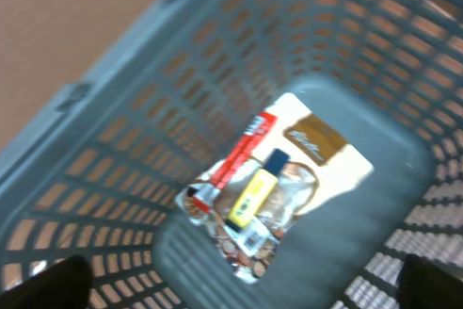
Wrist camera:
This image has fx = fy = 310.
Do you know how far the fingertips are from the basket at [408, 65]? Roughly is fine.

roughly 0.31m

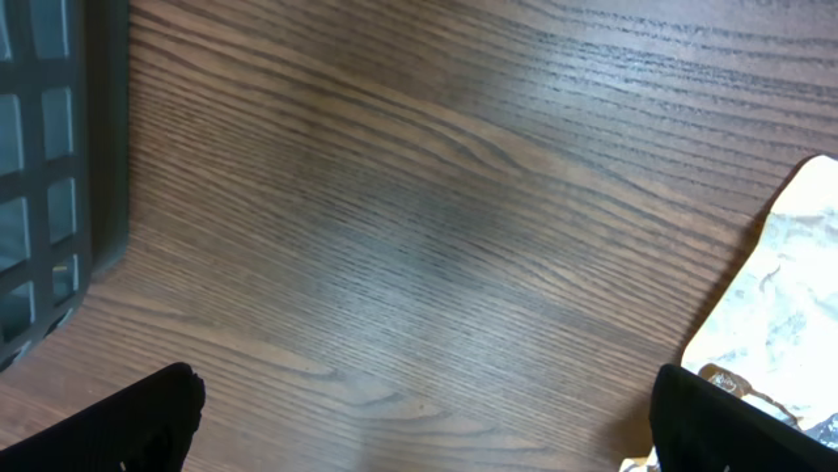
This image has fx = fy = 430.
Do you know how far the fingertips are from the crinkled pale plastic packet? Roughly is fine.

roughly 0.19m

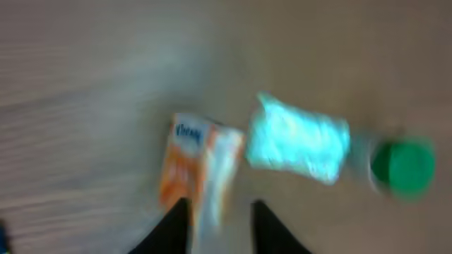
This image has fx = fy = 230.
Do you know how far the fingertips are from the teal packet? Roughly is fine.

roughly 0.20m

